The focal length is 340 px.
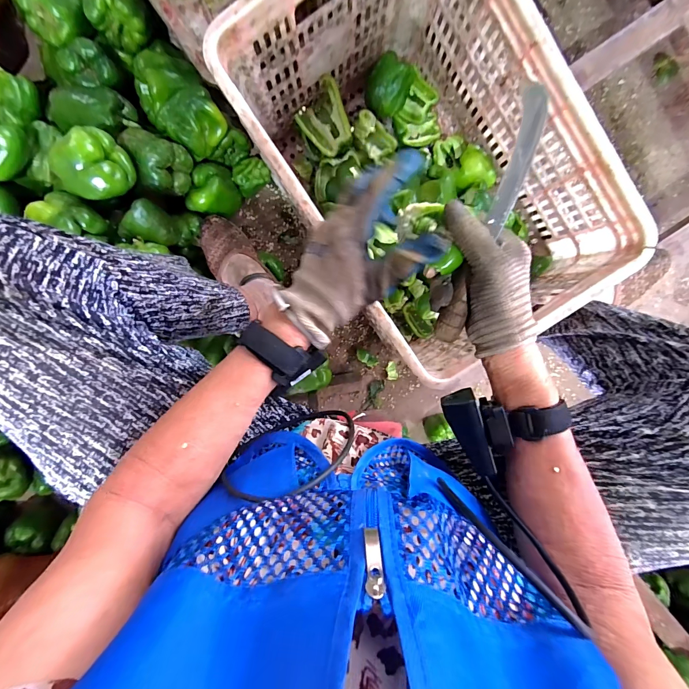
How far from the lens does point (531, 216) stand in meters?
0.59

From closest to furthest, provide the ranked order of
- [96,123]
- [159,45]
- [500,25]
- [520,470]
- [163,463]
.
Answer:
1. [163,463]
2. [520,470]
3. [500,25]
4. [96,123]
5. [159,45]

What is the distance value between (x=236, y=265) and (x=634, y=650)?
0.60 meters

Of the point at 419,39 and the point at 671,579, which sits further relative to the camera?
the point at 671,579

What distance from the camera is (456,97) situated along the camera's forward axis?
22.79 inches

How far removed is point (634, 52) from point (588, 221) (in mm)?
309

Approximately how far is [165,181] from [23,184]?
26.3 cm

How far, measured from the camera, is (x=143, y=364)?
12.16 inches

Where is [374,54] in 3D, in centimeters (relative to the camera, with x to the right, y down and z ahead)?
(5.3, -51.6, 60.5)

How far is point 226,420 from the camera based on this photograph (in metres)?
0.28

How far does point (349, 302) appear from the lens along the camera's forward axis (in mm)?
277

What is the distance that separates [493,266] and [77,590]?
1.079 feet

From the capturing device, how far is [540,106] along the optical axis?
241 millimetres

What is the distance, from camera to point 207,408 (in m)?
0.28

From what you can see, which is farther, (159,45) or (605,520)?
(159,45)

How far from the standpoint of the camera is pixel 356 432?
31.5 cm

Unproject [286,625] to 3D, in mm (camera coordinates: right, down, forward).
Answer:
(-26, 127, 154)

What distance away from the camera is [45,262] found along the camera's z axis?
29.2 centimetres

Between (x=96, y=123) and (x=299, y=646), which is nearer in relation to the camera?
(x=299, y=646)

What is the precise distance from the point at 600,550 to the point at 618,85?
841 mm

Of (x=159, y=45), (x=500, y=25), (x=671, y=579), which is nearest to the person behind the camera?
(x=500, y=25)

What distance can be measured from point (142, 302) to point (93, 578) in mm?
269

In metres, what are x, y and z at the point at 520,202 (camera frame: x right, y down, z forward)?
(0.310, -0.250, 0.598)
